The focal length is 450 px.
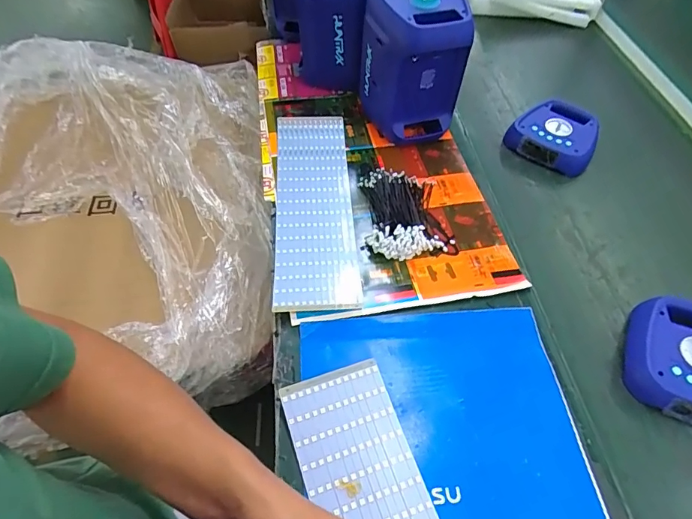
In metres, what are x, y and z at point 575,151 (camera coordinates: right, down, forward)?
(0.413, -0.194, 0.815)

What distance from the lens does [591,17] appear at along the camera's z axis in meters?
1.071

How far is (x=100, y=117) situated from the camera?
4.395 feet

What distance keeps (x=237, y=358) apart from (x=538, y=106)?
0.809 m

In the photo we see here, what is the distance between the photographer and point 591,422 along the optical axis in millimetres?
570

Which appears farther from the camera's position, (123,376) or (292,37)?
(292,37)

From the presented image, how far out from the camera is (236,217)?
1.194m

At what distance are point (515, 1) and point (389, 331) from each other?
0.877m

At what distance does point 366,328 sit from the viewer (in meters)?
0.637

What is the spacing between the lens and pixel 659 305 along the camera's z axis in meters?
0.629

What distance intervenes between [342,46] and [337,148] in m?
0.190

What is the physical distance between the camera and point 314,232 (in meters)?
0.745

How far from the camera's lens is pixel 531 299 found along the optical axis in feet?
2.194

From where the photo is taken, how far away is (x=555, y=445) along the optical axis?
55.2cm

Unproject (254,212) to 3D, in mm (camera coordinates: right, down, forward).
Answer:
(-240, -123, 1182)

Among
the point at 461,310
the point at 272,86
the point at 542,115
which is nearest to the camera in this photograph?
the point at 461,310

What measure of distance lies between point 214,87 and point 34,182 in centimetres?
57.7

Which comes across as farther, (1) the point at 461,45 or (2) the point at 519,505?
(1) the point at 461,45

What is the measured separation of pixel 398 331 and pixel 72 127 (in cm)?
124.1

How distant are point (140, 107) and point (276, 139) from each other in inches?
26.43

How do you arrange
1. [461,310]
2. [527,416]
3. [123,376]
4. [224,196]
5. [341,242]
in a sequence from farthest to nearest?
[224,196] > [341,242] > [461,310] > [527,416] > [123,376]

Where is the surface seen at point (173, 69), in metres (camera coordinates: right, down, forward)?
(-0.523, -0.575, 1.368)

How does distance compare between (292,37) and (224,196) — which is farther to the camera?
(224,196)
